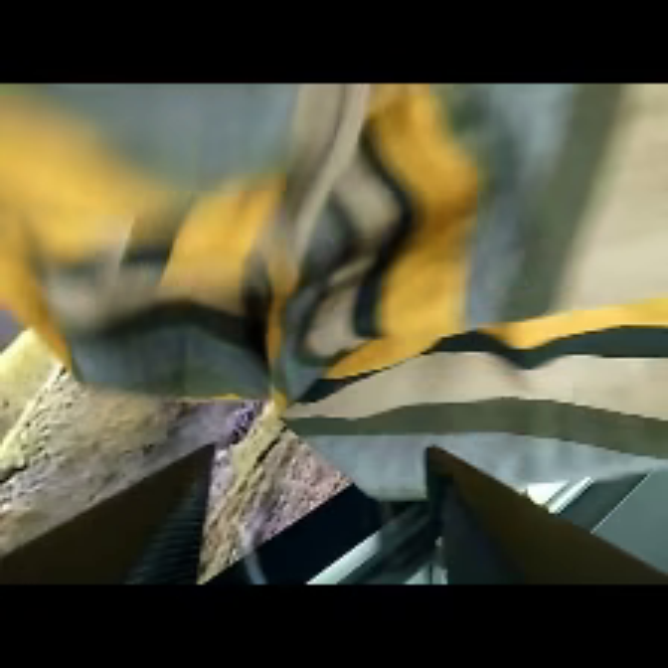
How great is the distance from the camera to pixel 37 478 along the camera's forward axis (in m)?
0.343

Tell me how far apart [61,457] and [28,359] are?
0.166 ft

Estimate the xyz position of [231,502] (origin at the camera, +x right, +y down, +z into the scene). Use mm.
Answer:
(-45, 88, 404)

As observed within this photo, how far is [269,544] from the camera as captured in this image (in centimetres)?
42.2

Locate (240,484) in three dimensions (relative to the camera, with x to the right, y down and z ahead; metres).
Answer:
(-0.041, 0.079, 0.407)

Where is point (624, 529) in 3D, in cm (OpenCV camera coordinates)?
(24.8, 14.5, 56.7)

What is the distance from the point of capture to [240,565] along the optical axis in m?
0.410

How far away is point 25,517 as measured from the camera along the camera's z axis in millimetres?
340

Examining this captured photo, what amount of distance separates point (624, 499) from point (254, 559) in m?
0.319

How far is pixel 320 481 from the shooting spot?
1.449 ft

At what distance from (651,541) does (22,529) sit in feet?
1.608

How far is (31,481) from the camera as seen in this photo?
342 mm

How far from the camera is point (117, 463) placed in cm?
36.4

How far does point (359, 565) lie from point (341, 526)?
0.030 meters

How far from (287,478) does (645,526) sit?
334 mm

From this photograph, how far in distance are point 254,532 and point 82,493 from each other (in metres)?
0.107

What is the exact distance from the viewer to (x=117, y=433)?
1.193ft

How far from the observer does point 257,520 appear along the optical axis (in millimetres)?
415
